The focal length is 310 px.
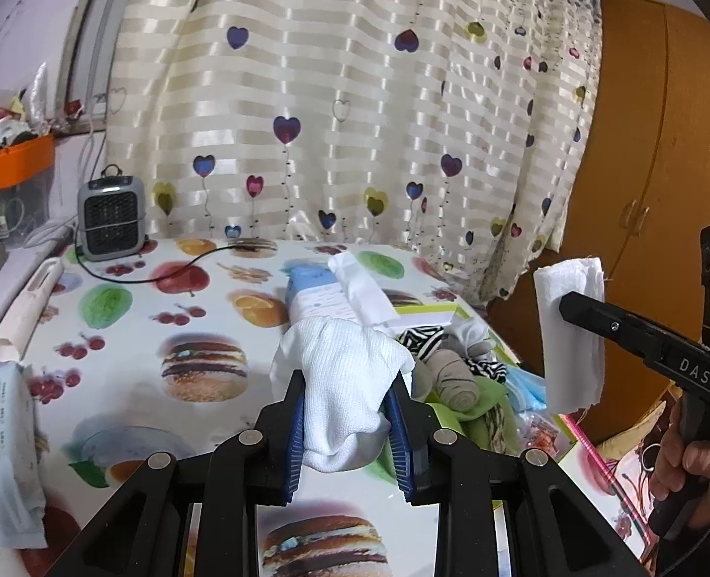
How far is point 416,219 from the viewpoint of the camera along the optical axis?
0.788m

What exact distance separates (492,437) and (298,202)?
626mm

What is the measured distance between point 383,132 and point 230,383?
63.0 centimetres

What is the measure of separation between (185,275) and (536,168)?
1018 mm

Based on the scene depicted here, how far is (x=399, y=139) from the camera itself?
0.665 m

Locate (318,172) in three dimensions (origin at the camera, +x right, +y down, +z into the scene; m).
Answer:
(-0.080, -0.263, 0.659)

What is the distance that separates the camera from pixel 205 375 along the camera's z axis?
27.3cm

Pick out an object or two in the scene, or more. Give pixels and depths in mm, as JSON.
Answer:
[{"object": "table", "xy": [112, 320], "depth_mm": 288}, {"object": "bunched white sock", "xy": [345, 383], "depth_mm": 98}]

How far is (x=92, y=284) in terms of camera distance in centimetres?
32.7

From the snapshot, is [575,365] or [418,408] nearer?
[418,408]

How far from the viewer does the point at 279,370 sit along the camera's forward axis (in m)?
0.122

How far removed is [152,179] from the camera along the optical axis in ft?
1.628

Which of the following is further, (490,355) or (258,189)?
(258,189)

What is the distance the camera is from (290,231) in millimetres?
725

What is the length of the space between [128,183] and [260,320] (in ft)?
0.997

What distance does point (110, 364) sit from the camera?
237 mm

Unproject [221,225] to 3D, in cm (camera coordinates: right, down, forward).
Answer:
(-28.2, -13.7, 60.2)

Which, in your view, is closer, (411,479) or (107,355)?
(411,479)
